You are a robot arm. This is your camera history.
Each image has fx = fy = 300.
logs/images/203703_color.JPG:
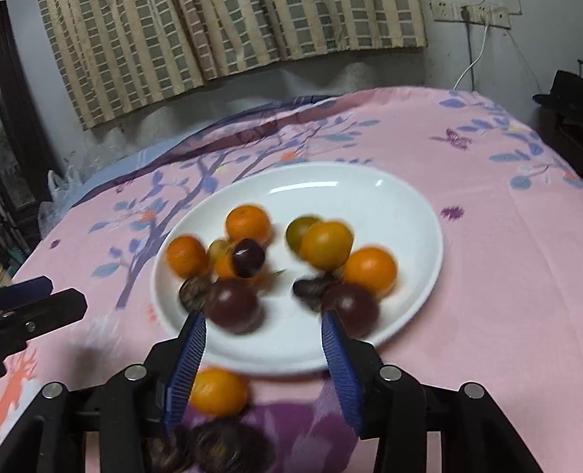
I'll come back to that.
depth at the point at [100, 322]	25.5cm
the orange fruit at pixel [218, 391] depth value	15.4cm
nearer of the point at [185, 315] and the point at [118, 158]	the point at [185, 315]
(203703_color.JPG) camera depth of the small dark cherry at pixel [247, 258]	21.5cm
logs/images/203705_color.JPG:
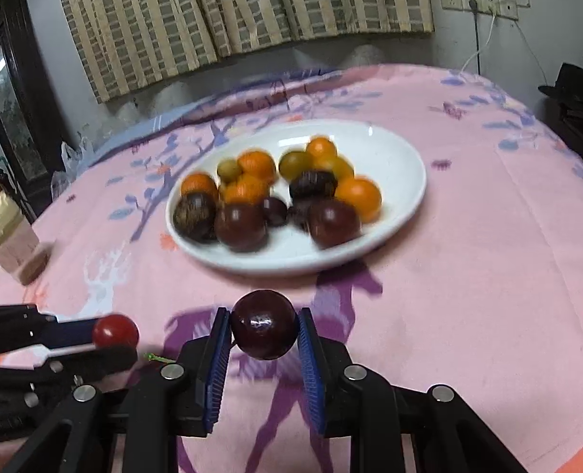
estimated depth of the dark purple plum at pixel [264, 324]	11.1cm
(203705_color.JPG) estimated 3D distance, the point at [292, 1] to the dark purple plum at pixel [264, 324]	104.3cm
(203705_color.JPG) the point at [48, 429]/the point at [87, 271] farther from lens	the point at [87, 271]
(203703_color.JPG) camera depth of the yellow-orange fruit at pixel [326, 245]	21.1cm
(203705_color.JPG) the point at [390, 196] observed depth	26.4cm
